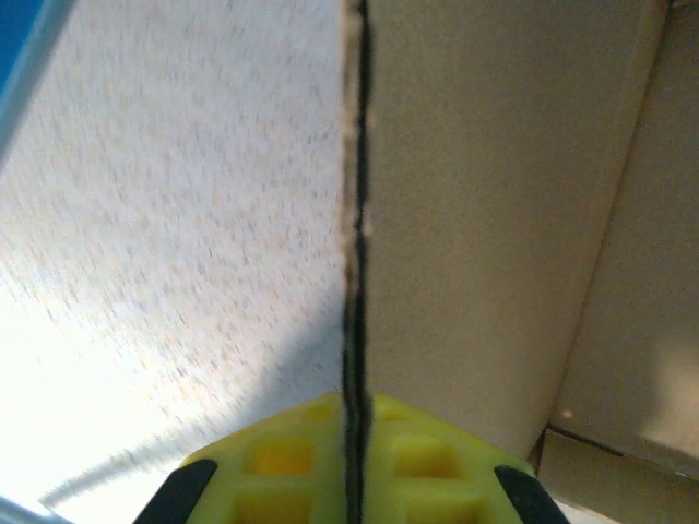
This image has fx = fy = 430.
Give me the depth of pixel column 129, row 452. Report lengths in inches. 12.7 inches
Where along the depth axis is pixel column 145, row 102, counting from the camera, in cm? 34.0 centimetres
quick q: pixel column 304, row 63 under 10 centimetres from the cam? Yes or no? No
